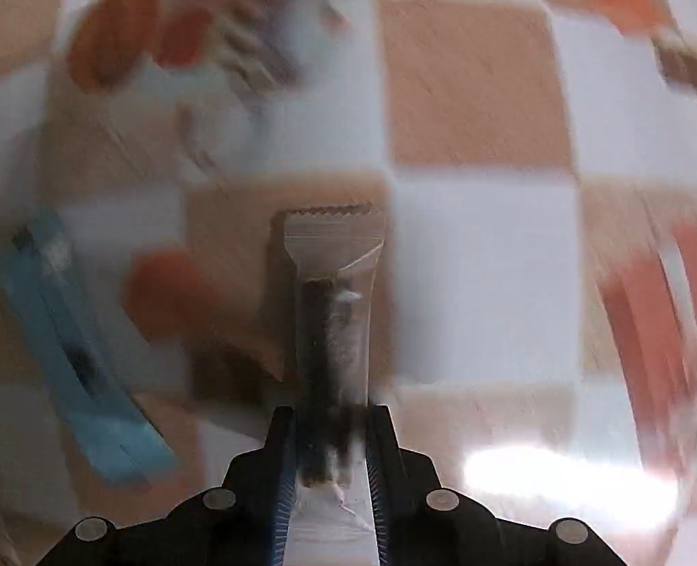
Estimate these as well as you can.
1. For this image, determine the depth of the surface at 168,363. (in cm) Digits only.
11.7
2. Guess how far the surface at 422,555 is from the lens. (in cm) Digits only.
6.1
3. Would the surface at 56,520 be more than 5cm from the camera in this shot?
Yes.
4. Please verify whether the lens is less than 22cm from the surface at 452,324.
Yes.
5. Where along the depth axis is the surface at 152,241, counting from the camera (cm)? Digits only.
11.4
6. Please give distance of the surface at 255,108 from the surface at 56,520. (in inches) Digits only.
6.7
